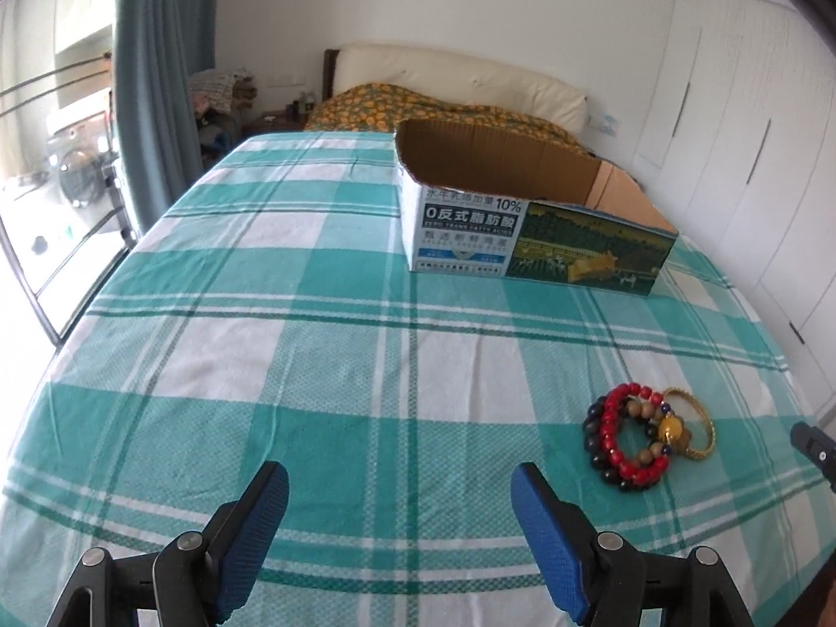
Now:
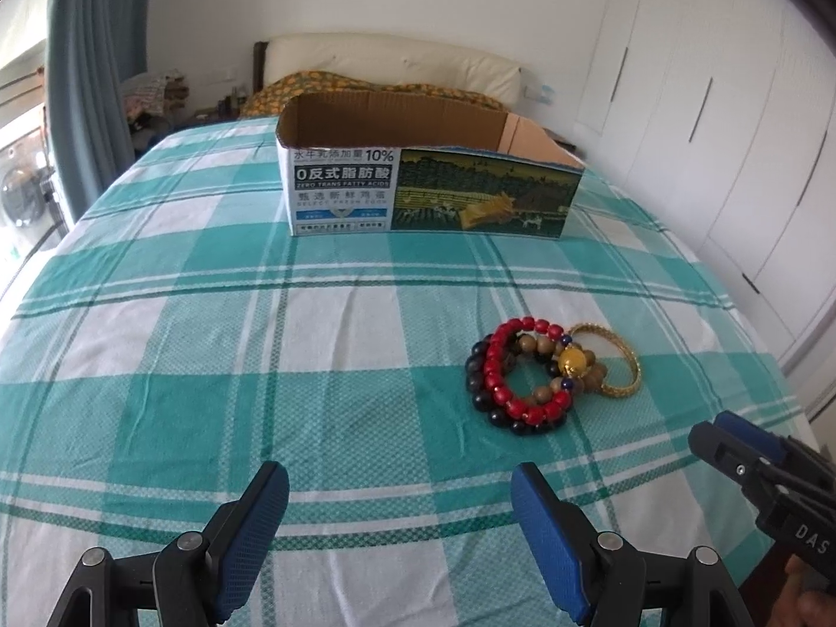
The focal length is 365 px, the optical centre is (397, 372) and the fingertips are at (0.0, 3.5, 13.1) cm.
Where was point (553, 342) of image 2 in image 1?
[654, 408]
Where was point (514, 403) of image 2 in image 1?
[625, 465]
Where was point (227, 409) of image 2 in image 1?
[369, 453]
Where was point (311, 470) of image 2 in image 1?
[456, 520]
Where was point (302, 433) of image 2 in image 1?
[446, 483]
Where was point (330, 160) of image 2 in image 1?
[462, 203]
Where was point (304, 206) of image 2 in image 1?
[428, 244]
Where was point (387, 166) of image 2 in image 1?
[514, 216]
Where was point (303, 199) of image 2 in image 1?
[428, 237]
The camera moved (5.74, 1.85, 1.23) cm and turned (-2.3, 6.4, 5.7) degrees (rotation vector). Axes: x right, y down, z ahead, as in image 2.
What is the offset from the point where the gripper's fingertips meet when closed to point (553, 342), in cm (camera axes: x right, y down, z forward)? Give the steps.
Same point in image 1: (654, 408)
Lens distortion: too large to triangulate
Depth: about 21.0 cm
Right of the camera: about 9.6 cm
Down from the camera: about -1.8 cm
Offset = (right, down, depth) - fingertips = (9.6, -1.8, 21.0) - (0.0, 3.5, 13.1) = (9.6, -5.3, 7.9) cm
Between the fingers? no
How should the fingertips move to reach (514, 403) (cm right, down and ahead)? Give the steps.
Same point in image 1: (625, 465)
Lens distortion: too large to triangulate
Depth: about 18.1 cm
Right of the camera: about 6.1 cm
Down from the camera: about 1.6 cm
Offset = (right, down, depth) - fingertips = (6.1, 1.6, 18.1) - (0.0, 3.5, 13.1) = (6.1, -1.9, 5.0) cm
Between the fingers? no
